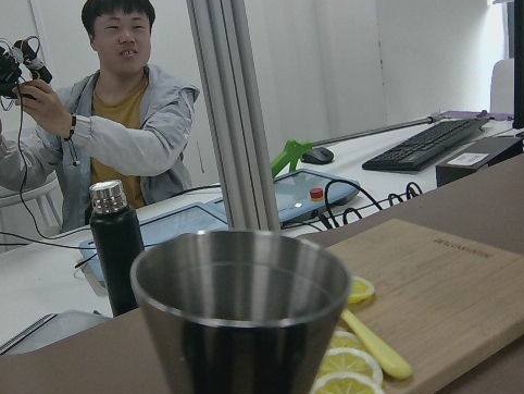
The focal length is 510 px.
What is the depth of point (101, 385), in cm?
48.7
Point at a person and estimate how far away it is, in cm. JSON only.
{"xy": [116, 136], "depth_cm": 123.8}
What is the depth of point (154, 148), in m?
1.30
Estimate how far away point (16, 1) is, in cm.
229.0
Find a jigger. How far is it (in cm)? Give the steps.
Pixel: (240, 333)
Opposite edges: (147, 327), (335, 327)
Size in the image = 335 − 147 = 188 px
Actual size ≈ 5.9 cm
Distance = focal length × actual size ÷ size in the image = 510 × 5.9 ÷ 188 = 16.0 cm
